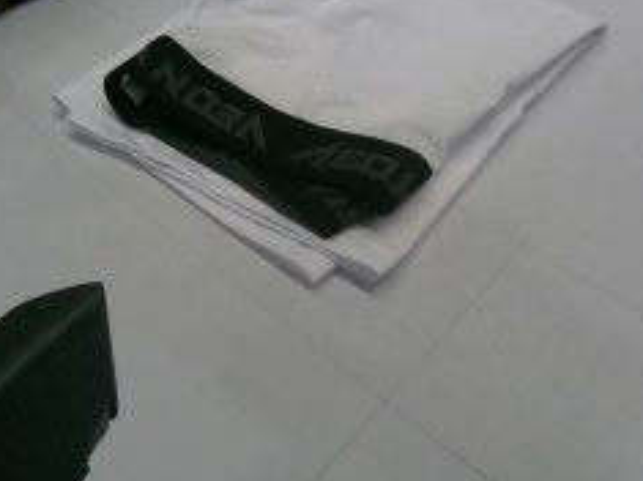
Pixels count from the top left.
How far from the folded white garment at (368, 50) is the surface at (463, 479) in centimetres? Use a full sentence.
A string stretched from the surface at (463, 479) to the folded white garment at (368, 50) would measure 22.8 centimetres.

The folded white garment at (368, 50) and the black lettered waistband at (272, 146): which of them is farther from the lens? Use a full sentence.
Between the folded white garment at (368, 50) and the black lettered waistband at (272, 146), the more distant from the lens is the folded white garment.

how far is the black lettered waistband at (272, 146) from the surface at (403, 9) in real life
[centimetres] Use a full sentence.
Between the surface at (403, 9) and the black lettered waistband at (272, 146), the distance is 13.1 centimetres.

